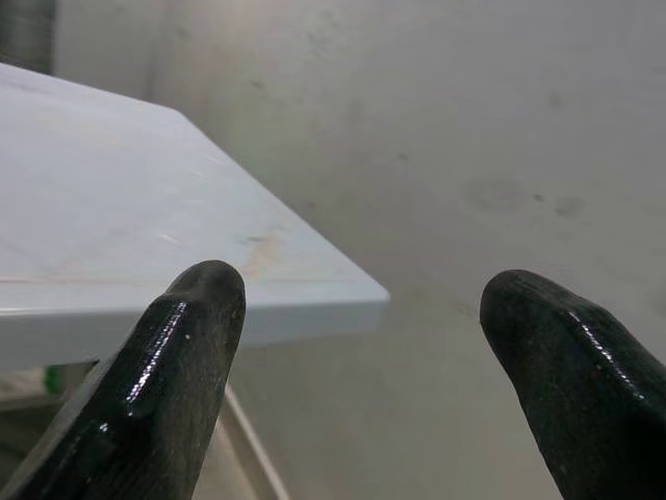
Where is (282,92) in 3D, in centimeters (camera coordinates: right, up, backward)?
(-13.0, 35.2, -96.3)

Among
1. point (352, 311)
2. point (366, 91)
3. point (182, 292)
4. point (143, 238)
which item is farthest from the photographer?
point (366, 91)

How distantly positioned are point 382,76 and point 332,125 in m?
0.135

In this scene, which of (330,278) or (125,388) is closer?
(125,388)

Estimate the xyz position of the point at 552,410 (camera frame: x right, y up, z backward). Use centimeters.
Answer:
(3.8, -3.0, -7.6)

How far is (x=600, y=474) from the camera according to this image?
0.065m

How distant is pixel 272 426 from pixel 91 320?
29.88 inches

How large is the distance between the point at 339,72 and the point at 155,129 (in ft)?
1.201

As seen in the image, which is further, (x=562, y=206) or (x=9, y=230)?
(x=562, y=206)

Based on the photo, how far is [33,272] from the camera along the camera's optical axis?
27.1cm

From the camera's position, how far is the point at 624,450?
6.1 centimetres

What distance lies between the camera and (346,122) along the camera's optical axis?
0.815 m

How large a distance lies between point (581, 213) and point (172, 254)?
0.451 m

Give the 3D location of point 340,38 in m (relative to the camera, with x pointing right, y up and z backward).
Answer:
(0.002, 0.414, -0.838)

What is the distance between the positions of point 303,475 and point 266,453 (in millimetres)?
129

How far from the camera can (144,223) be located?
0.391 metres

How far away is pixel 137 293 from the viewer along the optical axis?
0.293 m

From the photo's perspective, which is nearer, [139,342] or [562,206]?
[139,342]

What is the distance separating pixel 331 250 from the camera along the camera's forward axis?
525 mm

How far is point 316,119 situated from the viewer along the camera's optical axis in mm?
873

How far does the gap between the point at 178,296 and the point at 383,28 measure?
81.6 cm

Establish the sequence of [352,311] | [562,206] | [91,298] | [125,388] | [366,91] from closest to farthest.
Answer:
[125,388]
[91,298]
[352,311]
[562,206]
[366,91]

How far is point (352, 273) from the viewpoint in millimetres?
487
